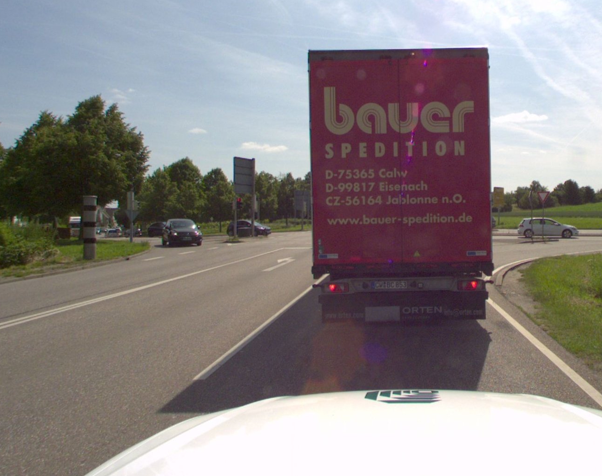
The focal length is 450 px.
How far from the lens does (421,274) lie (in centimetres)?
829

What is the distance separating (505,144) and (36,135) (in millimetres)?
34438

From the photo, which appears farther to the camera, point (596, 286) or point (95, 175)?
point (95, 175)

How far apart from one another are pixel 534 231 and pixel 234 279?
25245 mm

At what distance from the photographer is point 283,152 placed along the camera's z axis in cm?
644

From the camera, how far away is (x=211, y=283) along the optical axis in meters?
11.9

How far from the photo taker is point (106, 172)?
104ft

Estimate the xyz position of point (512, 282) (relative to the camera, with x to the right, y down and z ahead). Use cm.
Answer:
(520, 110, 1024)

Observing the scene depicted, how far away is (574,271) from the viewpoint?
41.4 ft

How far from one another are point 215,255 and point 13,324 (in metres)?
13.0

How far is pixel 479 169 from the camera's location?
5.97 m

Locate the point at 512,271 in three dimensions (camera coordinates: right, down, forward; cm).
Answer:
(607, 97, 1193)

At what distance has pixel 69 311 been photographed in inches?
345

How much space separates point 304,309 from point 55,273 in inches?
402

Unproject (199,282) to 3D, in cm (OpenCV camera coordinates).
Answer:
(-235, 107, 1212)

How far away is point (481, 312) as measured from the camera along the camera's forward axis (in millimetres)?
5957

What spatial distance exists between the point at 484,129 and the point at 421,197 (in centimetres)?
130

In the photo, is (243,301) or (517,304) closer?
(517,304)

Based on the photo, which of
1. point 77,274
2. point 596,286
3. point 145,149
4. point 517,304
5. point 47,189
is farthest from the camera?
point 145,149

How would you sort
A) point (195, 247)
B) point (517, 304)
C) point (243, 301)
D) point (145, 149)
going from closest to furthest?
1. point (517, 304)
2. point (243, 301)
3. point (195, 247)
4. point (145, 149)

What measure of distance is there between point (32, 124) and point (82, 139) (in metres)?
7.97

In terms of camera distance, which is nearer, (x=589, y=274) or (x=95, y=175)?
(x=589, y=274)

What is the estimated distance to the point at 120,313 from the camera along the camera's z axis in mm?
8398
